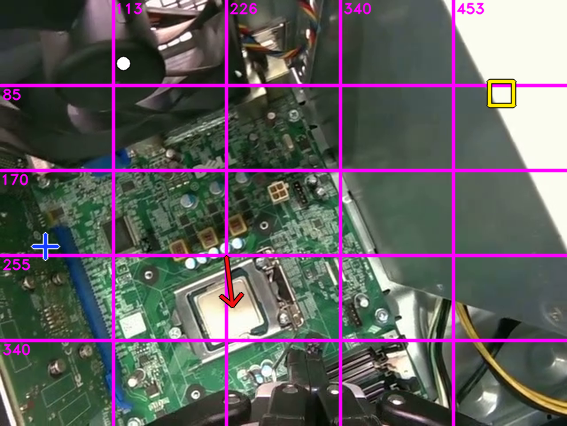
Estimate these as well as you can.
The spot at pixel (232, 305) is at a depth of 20.2 centimeters.
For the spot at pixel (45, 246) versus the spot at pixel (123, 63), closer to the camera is the spot at pixel (123, 63).
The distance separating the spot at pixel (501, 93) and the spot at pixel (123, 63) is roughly 10.8 centimeters.
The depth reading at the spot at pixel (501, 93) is 7.4 centimeters.
